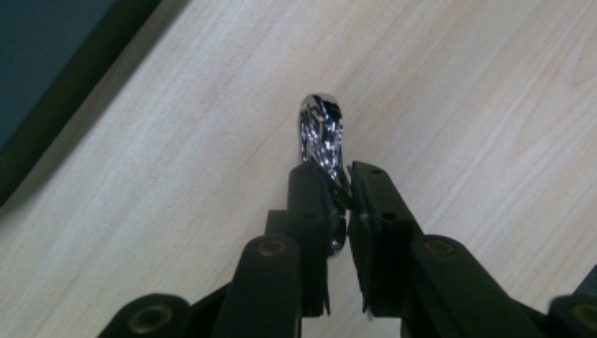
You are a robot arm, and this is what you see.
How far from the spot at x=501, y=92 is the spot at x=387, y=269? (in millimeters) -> Approximately 120 mm.
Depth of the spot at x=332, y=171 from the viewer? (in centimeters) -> It's about 10.5 cm away.
